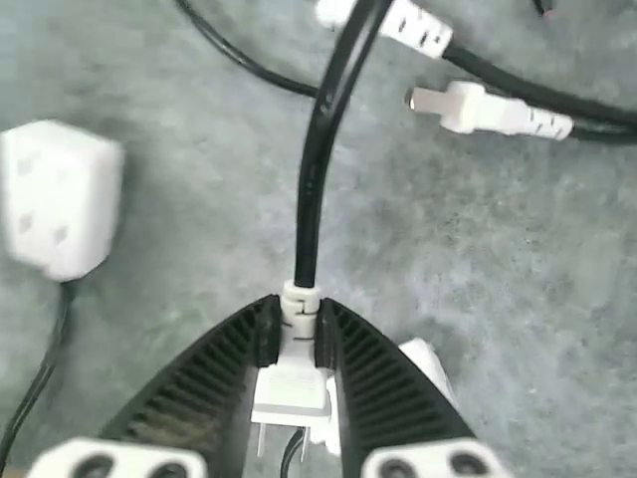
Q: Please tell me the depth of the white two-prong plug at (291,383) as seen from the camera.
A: Roughly 13.0 cm
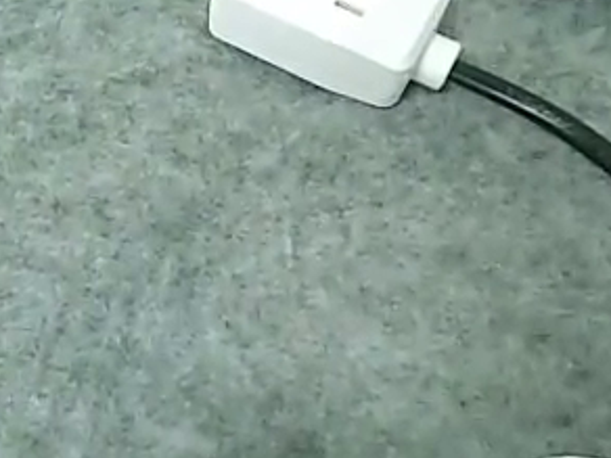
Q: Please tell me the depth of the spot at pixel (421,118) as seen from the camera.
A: Roughly 20.6 cm
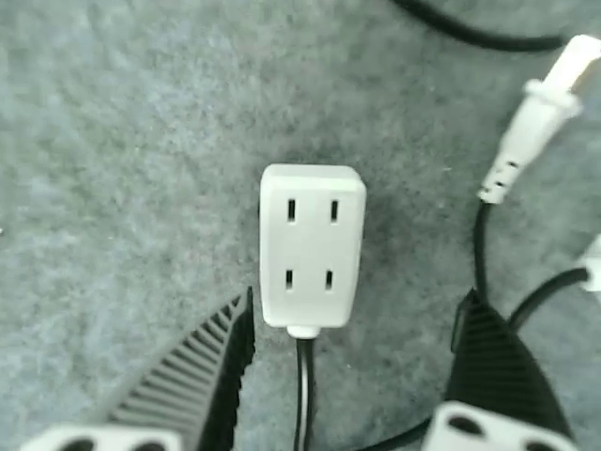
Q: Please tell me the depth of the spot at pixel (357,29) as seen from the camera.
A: Roughly 11.9 cm
